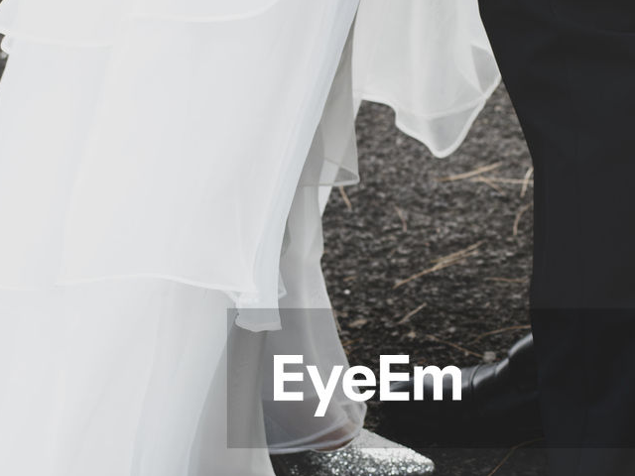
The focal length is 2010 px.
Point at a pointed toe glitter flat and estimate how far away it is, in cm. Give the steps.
Pixel: (355, 465)
Edges: (279, 469), (432, 462)
Size in pixels = √((432 - 279)² + (469 - 462)²) = 153 px
Real size ≈ 13.6 cm
Distance from the camera = focal length × real size / size in pixels = 2010 × 13.6 / 153 = 178.7 cm
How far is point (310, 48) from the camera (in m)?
1.44
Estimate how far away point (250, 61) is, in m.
1.43
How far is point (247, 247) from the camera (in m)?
1.46
